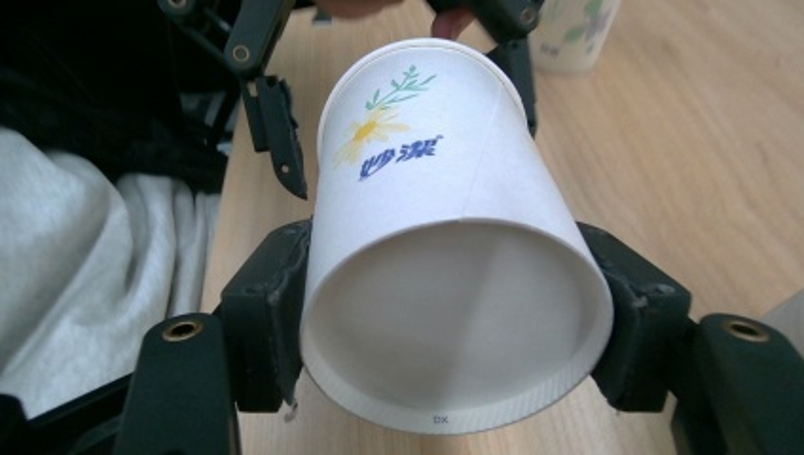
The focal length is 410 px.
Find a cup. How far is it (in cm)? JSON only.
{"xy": [456, 317], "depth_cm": 7.2}
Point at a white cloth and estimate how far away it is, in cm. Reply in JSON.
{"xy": [105, 241], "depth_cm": 24.1}
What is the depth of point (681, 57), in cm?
31.4
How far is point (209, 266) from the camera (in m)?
0.25
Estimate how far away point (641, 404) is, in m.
0.07
